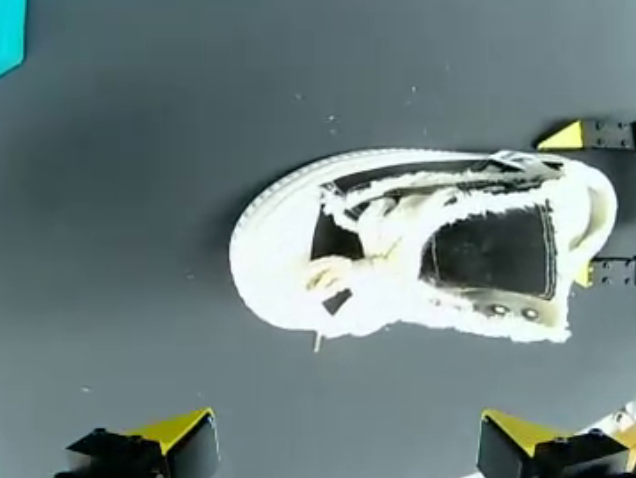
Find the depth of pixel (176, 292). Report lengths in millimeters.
242 mm

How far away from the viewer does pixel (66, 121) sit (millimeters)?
209 mm

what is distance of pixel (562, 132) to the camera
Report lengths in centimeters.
22.5 cm

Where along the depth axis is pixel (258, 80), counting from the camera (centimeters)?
21.9 cm

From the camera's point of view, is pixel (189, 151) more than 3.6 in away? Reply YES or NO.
YES

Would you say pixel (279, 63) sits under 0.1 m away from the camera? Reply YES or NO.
NO

